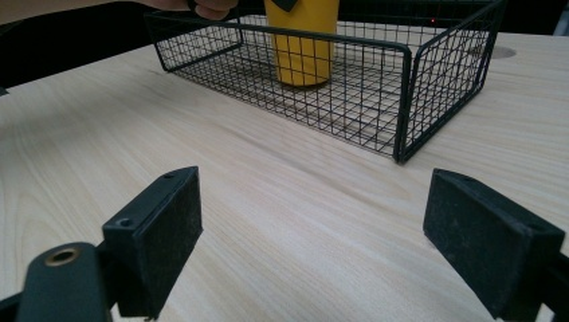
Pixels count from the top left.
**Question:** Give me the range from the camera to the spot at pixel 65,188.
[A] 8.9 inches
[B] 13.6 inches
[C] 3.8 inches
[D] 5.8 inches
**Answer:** [A] 8.9 inches

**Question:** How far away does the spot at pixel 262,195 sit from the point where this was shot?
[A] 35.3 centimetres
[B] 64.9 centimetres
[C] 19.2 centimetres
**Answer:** [C] 19.2 centimetres

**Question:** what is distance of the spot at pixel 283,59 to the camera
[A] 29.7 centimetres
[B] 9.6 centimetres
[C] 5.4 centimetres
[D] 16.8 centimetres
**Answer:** [A] 29.7 centimetres

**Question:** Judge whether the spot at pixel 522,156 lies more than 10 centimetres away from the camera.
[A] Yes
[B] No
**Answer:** [A] Yes

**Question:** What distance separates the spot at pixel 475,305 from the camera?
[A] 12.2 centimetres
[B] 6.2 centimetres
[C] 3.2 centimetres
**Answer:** [A] 12.2 centimetres

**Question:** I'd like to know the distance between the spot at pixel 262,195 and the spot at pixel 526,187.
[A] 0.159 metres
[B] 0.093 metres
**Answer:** [A] 0.159 metres

